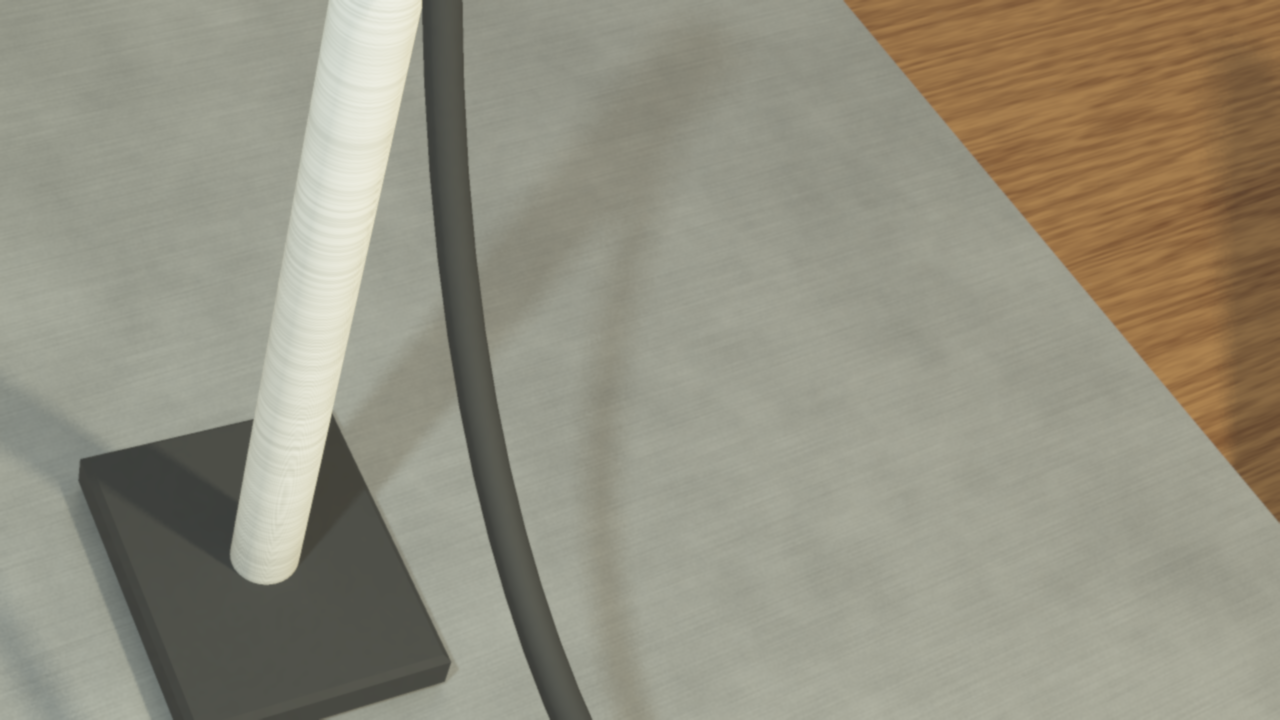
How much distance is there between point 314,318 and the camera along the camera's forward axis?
0.538 metres

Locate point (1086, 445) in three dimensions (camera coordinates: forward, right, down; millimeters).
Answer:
(761, 155, 30)

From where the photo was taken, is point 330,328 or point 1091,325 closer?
point 330,328

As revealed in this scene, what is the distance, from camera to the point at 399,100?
0.491m

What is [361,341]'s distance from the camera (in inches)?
28.02

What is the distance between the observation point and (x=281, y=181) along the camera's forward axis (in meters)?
0.748

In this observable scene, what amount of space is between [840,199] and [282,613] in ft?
0.946

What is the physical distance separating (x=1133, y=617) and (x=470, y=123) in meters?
0.289

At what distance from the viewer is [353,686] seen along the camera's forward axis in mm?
614

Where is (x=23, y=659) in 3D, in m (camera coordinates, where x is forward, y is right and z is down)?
(0.611, -0.172, 0.084)

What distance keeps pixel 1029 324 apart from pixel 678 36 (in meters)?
0.177

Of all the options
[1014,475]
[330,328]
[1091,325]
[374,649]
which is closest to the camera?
[330,328]

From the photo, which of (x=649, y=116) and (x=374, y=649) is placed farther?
(x=649, y=116)

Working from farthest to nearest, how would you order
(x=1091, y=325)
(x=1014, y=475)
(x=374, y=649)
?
(x=1091, y=325) → (x=1014, y=475) → (x=374, y=649)

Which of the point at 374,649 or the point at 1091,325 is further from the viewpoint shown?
the point at 1091,325

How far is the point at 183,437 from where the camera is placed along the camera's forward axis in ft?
2.141

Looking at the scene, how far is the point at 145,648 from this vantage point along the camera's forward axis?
0.619 metres

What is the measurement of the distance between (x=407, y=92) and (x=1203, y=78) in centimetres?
182.6

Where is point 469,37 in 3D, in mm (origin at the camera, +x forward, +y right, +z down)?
(816, -64, -120)

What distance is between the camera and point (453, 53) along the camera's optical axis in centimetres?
44.4

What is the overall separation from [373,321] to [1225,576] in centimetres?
29.8

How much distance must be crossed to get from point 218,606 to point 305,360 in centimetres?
10.4

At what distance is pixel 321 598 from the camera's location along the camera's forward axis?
2.063 ft
